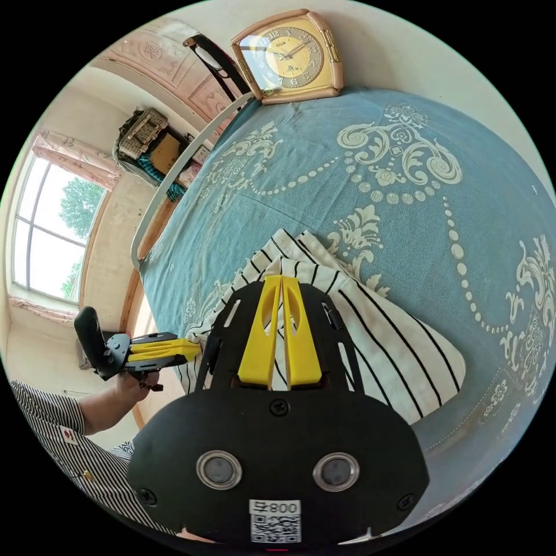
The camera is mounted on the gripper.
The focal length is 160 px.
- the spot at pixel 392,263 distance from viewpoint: 16.4 centimeters
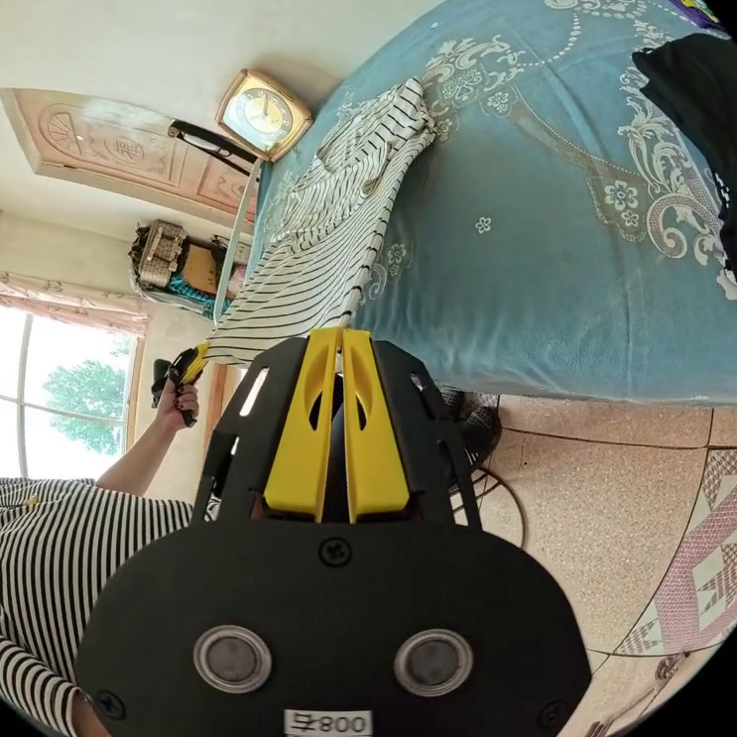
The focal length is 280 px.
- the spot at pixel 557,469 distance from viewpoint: 62.4 centimeters
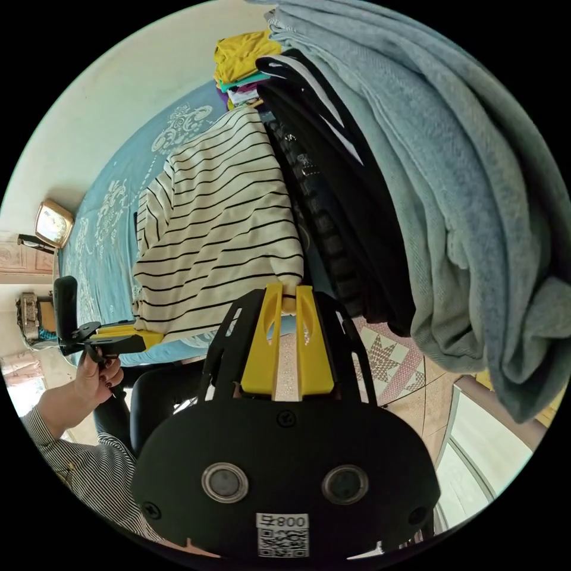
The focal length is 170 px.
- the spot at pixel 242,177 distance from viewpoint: 19.4 centimeters
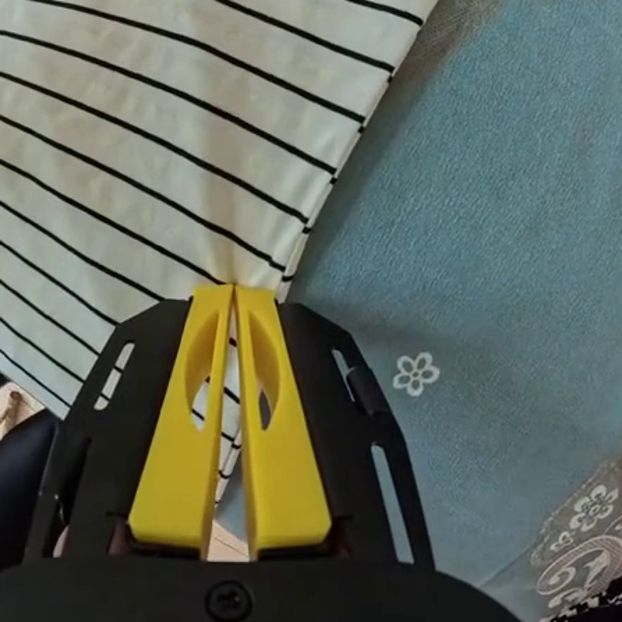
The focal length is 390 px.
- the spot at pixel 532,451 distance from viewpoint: 18.8 centimeters
